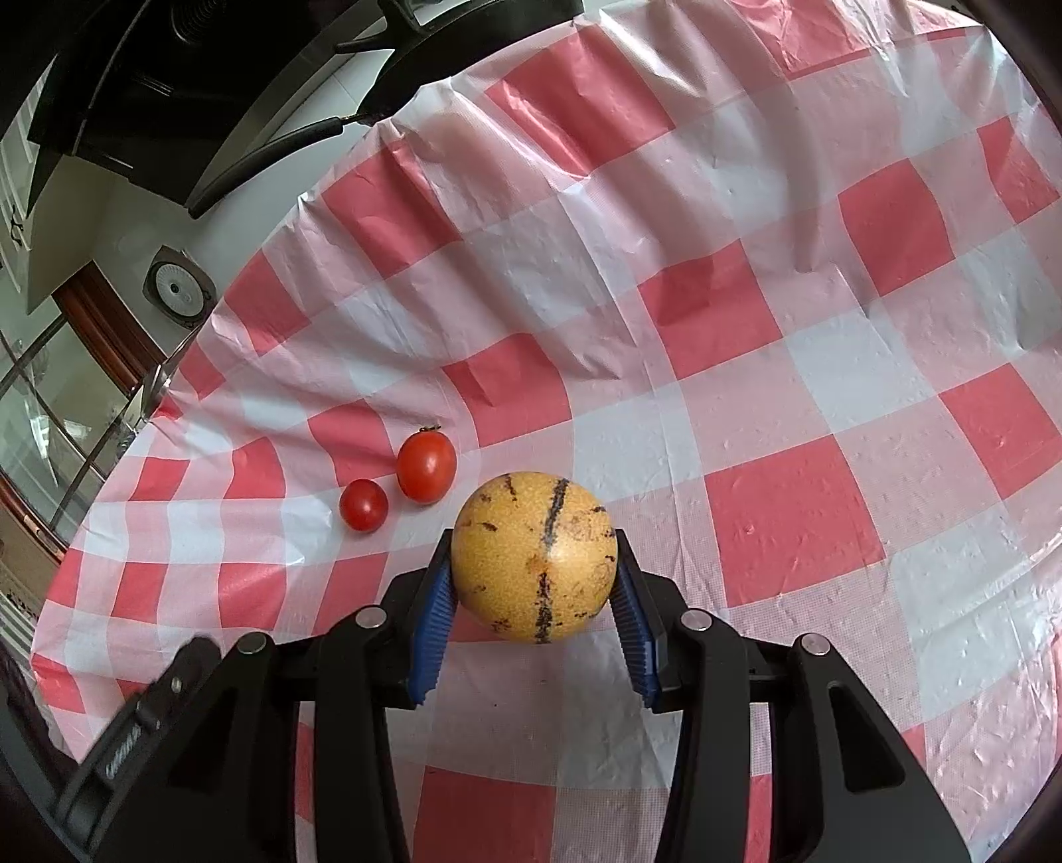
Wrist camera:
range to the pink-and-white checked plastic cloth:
154 mm.
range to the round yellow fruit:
91 mm.
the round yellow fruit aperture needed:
41 mm.
